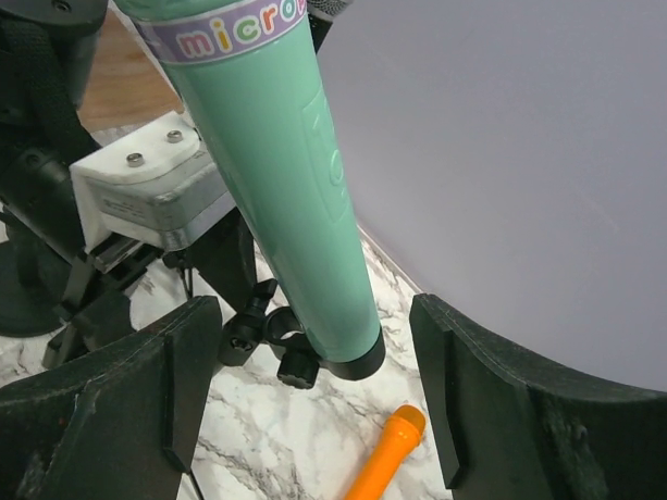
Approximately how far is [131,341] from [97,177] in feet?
0.246

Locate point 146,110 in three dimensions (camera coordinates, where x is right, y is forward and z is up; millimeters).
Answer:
(-276, 623, 206)

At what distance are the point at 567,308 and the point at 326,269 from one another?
567mm

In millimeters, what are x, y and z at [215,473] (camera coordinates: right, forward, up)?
(-123, 444, -234)

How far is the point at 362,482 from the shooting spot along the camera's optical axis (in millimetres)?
484

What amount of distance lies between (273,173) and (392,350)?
1.826 ft

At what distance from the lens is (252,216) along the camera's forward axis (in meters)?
0.126

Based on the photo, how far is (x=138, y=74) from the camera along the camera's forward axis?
2.123 feet

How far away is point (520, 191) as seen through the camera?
549 mm

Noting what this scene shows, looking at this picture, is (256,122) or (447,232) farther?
(447,232)

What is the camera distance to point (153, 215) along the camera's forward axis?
14.9cm

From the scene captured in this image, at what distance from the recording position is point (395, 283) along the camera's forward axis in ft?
2.309

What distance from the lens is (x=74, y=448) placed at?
64 millimetres

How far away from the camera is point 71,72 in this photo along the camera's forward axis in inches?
7.27

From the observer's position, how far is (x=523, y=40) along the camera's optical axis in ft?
1.511

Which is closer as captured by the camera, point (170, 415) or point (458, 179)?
point (170, 415)

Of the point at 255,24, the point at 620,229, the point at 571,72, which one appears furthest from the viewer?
the point at 620,229

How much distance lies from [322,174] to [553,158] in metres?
0.477

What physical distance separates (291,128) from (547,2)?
18.03 inches

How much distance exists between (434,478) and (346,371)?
0.468 metres

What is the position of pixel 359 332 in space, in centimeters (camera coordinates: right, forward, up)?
(1.0, 17.0, -3.3)

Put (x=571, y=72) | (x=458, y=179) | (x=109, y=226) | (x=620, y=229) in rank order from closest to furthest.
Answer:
(x=109, y=226)
(x=571, y=72)
(x=620, y=229)
(x=458, y=179)

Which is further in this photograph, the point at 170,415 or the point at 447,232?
the point at 447,232
